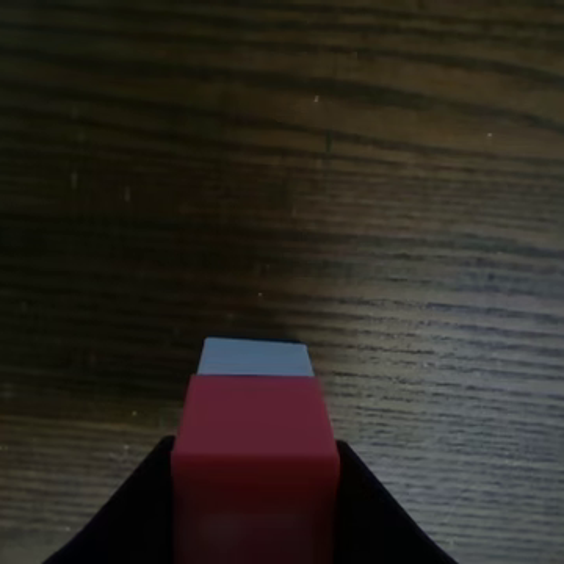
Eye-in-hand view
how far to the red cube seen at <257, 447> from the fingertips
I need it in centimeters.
1.7 cm.
